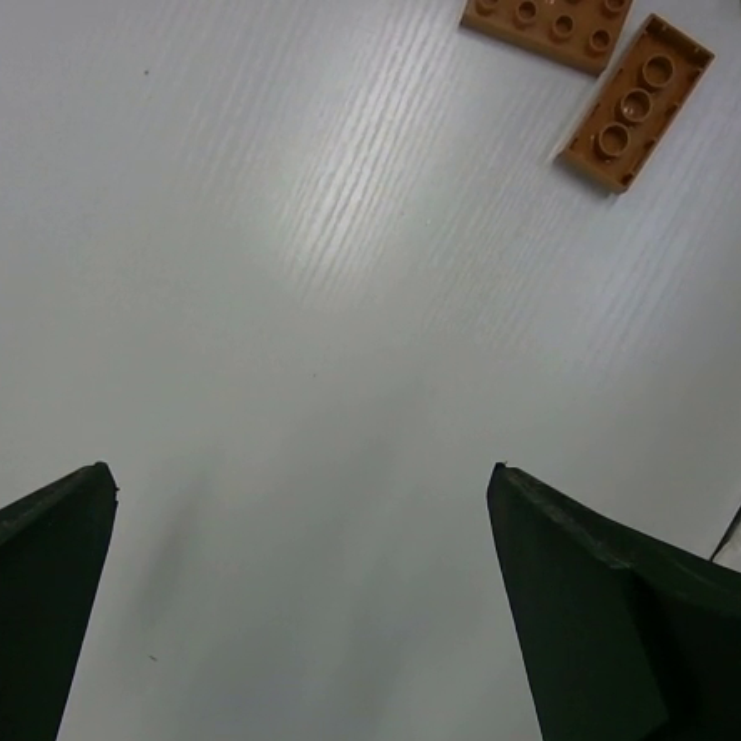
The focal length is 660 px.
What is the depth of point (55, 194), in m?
0.281
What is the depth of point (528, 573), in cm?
12.3
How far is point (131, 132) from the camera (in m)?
0.278
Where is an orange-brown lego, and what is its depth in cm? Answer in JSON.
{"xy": [625, 126], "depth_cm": 26.8}
